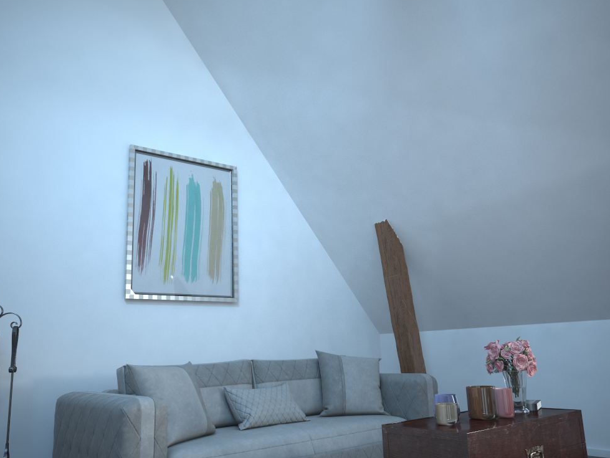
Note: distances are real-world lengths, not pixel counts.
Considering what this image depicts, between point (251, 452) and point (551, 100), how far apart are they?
271cm

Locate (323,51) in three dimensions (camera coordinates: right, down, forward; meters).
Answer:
(0.13, -1.31, 4.09)

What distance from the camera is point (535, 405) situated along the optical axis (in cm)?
264

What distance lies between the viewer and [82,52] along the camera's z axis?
4.18 meters

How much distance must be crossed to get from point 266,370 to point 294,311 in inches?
43.4

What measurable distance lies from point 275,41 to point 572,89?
7.12 ft

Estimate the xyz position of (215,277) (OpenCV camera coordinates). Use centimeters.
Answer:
(-73, 40, 451)

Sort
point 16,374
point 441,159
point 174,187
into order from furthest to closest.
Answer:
1. point 174,187
2. point 441,159
3. point 16,374

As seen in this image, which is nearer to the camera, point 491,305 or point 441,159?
point 441,159

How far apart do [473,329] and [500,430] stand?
275 centimetres

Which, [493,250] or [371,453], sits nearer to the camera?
[371,453]

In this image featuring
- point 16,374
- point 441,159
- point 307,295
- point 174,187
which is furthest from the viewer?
point 307,295

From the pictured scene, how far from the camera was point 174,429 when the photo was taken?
3001 millimetres

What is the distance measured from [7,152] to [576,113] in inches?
144

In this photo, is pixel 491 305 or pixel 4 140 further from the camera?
pixel 491 305

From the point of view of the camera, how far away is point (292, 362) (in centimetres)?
414

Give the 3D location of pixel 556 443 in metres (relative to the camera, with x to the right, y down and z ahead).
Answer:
(1.09, 0.94, 2.41)

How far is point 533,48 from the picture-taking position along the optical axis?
3235 mm

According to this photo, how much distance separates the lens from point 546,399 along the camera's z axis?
168 inches

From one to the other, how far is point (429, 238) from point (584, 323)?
4.24 ft

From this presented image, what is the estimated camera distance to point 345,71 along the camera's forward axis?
4.08 metres

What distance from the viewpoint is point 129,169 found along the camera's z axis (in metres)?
4.22

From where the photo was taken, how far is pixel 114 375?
3.88 metres
